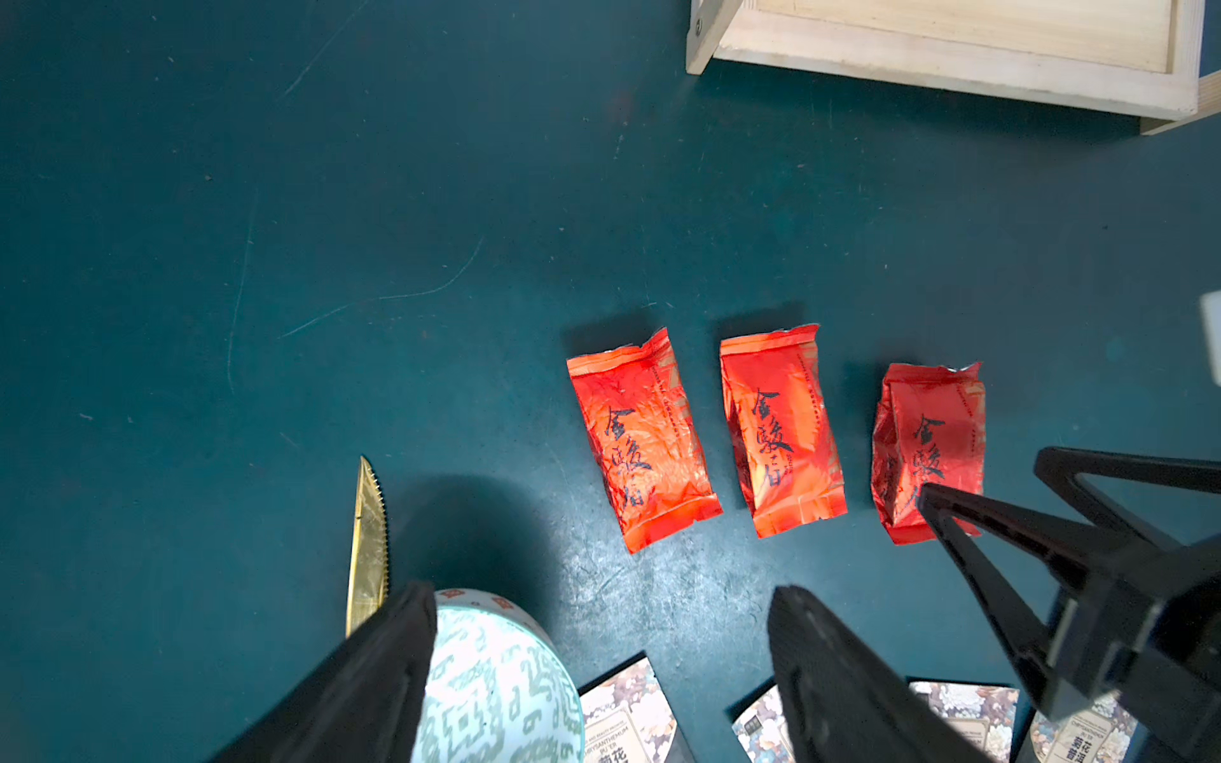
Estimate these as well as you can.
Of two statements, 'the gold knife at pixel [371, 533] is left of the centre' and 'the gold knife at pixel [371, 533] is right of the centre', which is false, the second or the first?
The second.
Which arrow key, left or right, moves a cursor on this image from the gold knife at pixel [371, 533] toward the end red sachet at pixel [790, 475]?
Right.
